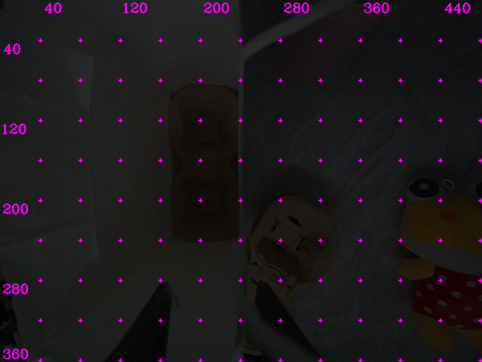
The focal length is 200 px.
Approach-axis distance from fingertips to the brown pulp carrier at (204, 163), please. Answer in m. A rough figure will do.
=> 0.23 m.
